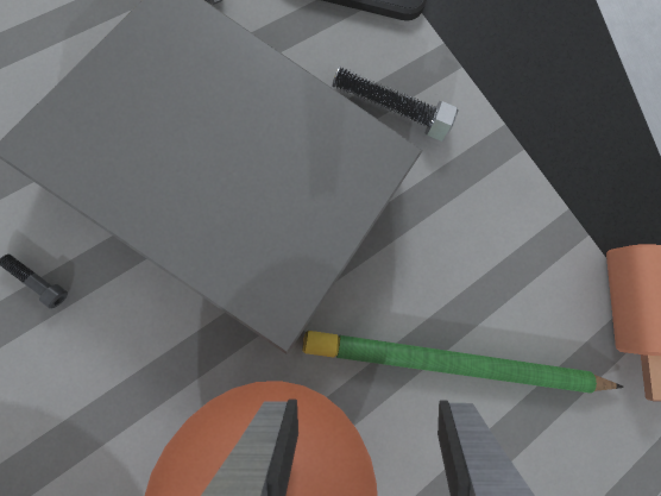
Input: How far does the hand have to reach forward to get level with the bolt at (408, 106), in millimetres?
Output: 107 millimetres
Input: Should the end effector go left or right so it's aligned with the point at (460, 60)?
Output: Right
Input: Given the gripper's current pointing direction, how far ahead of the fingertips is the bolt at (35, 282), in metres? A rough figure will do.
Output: 0.06 metres
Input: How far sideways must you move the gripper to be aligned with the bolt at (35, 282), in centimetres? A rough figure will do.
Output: 12 centimetres left
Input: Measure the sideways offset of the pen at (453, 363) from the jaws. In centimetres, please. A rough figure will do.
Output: 3 centimetres right
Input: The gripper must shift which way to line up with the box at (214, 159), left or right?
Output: Left
